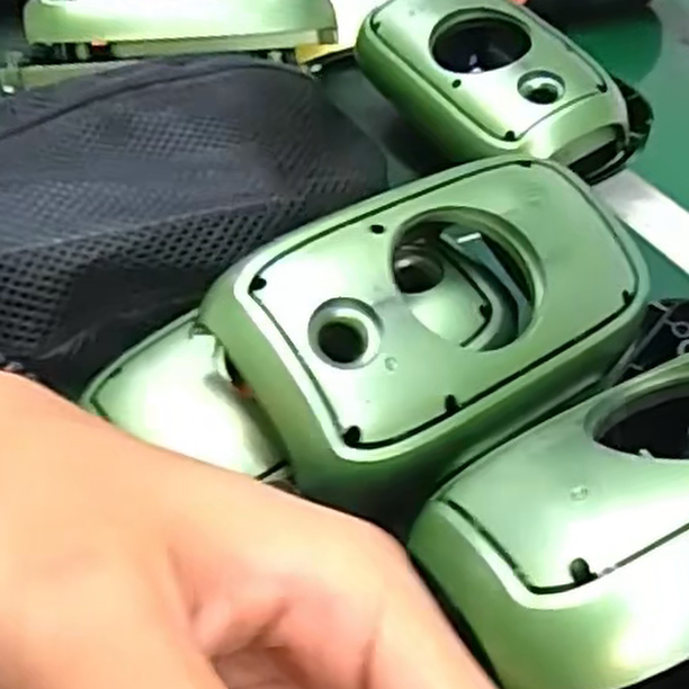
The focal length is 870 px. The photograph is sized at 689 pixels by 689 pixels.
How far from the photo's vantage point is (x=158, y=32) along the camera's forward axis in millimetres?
447

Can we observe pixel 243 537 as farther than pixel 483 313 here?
No

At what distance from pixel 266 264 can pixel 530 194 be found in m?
0.100

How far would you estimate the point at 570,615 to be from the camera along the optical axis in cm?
18.3

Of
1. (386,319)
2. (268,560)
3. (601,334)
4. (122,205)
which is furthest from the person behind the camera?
(122,205)

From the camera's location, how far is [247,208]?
13.81 inches

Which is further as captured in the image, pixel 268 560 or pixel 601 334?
pixel 601 334

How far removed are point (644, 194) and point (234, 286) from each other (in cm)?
28.6

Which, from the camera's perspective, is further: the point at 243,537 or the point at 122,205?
the point at 122,205

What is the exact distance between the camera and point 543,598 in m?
0.186

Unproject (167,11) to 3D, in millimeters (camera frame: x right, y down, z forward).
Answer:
(-87, -168, 448)

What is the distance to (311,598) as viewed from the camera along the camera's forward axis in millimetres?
158

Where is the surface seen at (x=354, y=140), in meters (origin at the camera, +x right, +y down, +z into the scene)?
(0.007, -0.102, 0.436)

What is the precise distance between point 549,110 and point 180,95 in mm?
172

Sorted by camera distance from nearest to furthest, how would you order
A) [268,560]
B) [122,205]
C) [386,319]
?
[268,560], [386,319], [122,205]

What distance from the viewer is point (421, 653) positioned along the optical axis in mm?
155

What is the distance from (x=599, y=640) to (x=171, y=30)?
0.373 meters

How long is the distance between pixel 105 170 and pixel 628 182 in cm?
27.0

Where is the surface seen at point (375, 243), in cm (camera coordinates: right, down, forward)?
(1.1, -3.2, 28.0)

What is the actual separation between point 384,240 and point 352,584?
14.3 cm

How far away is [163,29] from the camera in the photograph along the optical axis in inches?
17.58

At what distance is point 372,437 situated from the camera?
255 mm

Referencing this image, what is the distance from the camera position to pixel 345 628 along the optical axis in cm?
15.7
